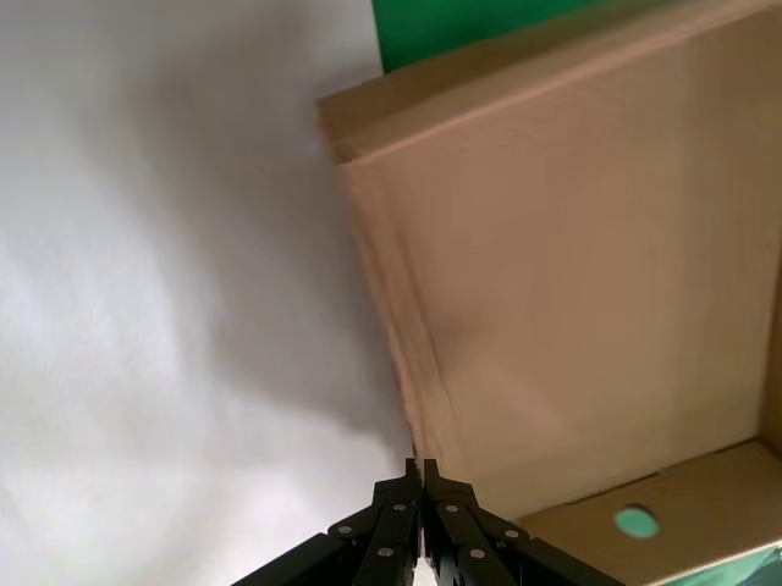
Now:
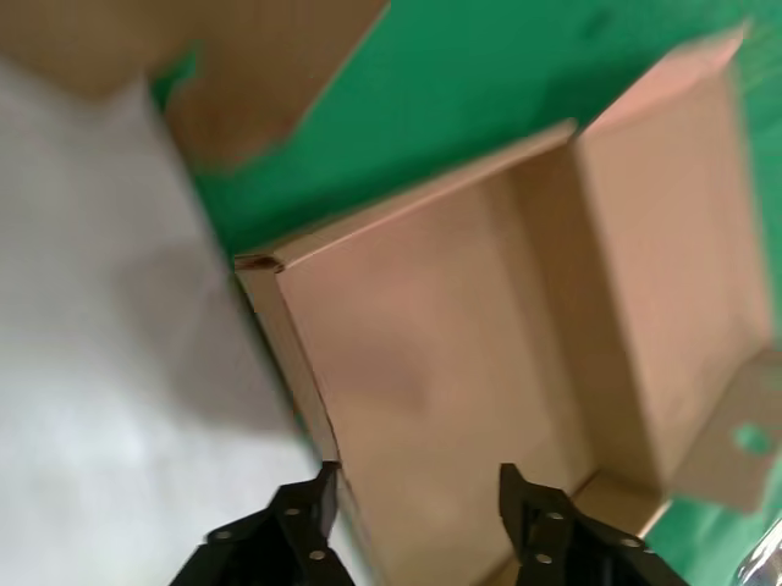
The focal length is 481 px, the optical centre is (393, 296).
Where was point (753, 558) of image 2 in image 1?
out of view
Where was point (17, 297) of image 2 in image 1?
[141, 49]
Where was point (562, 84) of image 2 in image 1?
out of view
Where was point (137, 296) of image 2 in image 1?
[277, 87]
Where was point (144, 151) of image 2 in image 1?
out of view
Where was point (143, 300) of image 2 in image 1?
[282, 95]
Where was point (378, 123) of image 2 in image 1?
out of view
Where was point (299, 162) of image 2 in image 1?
out of view
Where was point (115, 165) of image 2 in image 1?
out of view
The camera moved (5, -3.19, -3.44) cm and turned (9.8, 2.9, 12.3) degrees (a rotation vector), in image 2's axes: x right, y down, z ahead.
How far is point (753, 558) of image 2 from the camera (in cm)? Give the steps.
Match in image 1: out of view, so can't triangulate
Depth: about 42.6 cm
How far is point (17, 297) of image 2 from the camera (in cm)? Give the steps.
Match in image 1: (141, 49)
Lens distortion: small
With the camera's turn undone = (141, 49) rotated by (-9.8, -2.9, -12.3) degrees = (88, 198)
Parallax in y = 198 - 297 = -99 px
Pixels from centre = 198 - 296 = -98 px
Depth = (focal length * move down - pixels from centre * move ahead) / parallax = (481 * (-3.19) - (-98) * (-3.44)) / (-99) = (-1534.39 - 337.12) / (-99) = -1871.51 / (-99) = 18.9 cm
